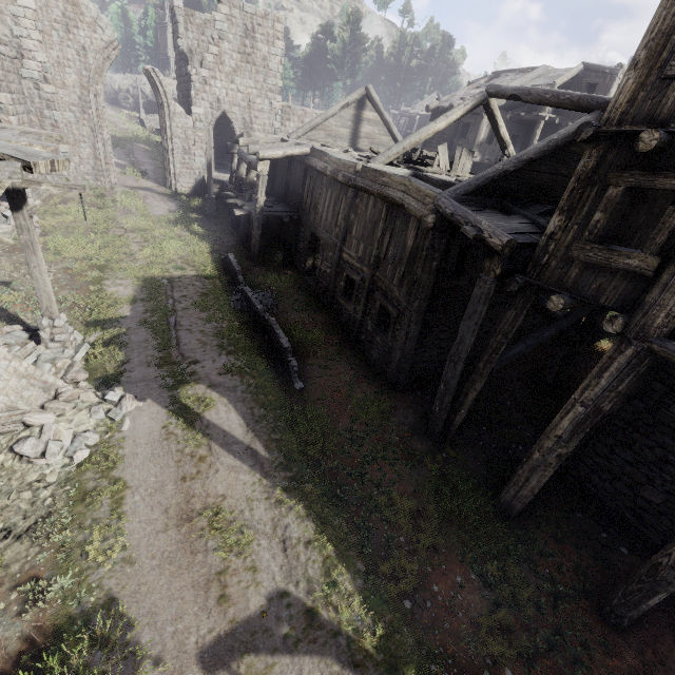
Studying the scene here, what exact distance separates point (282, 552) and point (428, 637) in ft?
9.50

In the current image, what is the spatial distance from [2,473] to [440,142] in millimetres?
29632

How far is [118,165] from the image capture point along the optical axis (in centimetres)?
2556

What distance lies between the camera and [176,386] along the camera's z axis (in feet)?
30.6

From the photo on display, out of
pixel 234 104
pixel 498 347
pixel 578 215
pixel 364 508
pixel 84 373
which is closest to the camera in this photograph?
pixel 578 215

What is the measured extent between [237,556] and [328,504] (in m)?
2.08

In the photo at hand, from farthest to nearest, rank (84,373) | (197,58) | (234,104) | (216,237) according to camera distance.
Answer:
(197,58), (234,104), (216,237), (84,373)

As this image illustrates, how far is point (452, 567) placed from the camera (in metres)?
6.87

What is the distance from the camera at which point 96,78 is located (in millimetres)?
19109

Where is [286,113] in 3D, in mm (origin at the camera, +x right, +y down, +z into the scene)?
(-3900, -17089, 25734)

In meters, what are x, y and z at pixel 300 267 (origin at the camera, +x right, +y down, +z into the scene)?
(-1.91, -3.57, 17.19)

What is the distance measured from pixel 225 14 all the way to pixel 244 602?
2873 cm

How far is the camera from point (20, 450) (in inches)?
272

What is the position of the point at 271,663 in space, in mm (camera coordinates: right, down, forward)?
(-1003, 4968, 5137)

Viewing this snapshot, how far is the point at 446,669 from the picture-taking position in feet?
18.1

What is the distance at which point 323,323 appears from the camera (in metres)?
13.8

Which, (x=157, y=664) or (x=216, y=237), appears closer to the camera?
(x=157, y=664)

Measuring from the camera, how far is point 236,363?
34.8 feet

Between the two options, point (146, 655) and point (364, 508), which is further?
point (364, 508)

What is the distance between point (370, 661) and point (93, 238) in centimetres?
1874

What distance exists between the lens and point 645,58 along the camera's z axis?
535 centimetres

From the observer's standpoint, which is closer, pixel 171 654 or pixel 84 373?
pixel 171 654

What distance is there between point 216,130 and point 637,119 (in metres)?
30.0
